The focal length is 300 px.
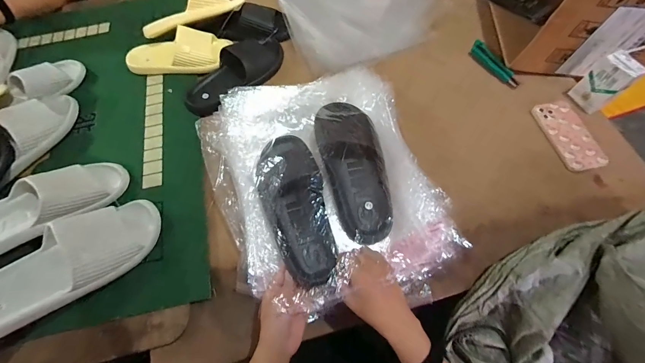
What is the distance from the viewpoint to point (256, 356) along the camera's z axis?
0.414m

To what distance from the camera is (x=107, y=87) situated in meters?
0.711

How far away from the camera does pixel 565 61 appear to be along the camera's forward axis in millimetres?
628

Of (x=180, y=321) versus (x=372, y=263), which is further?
(x=180, y=321)

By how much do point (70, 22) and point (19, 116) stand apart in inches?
14.56

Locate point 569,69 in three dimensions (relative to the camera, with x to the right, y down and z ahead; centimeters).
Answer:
(52.5, -23.8, 64.1)

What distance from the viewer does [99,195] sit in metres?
0.544

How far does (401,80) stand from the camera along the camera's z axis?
0.690 metres

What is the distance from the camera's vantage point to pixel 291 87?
626 millimetres

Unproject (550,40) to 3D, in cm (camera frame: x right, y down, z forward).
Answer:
(44.4, -27.4, 58.8)

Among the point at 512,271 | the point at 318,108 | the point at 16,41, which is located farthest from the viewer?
the point at 16,41

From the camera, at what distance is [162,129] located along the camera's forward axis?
2.120ft

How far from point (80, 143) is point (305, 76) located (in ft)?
1.655

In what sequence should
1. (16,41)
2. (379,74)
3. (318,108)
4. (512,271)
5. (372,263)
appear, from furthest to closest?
1. (16,41)
2. (379,74)
3. (318,108)
4. (512,271)
5. (372,263)

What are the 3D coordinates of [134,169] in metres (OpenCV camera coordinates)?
(-0.378, -0.025, 0.608)

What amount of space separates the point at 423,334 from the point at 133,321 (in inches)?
17.74

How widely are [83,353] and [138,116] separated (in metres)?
0.456

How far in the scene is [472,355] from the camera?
1.641 ft

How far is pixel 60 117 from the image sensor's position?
2.107ft

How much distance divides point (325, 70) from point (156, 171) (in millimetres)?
427

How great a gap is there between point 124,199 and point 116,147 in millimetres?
129

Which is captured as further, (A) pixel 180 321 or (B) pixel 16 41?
(B) pixel 16 41
